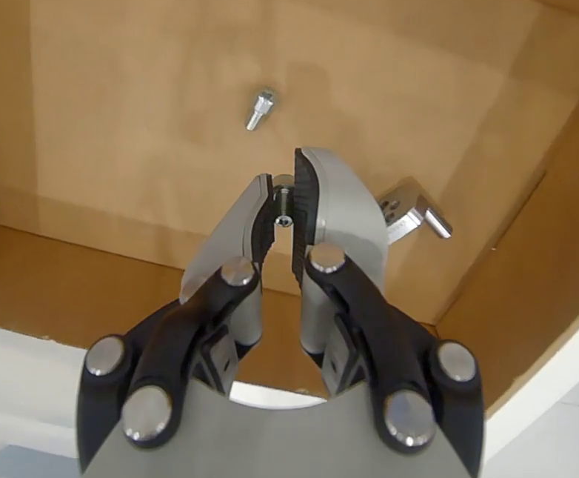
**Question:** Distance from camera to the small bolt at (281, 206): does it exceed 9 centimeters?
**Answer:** Yes.

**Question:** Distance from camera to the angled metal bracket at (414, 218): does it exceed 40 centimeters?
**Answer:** No.

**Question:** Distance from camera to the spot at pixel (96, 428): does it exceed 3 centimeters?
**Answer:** Yes.

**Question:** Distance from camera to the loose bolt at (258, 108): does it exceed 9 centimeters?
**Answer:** Yes.

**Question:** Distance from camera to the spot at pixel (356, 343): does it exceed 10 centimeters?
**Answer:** No.

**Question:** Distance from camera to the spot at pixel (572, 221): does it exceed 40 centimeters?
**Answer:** No.

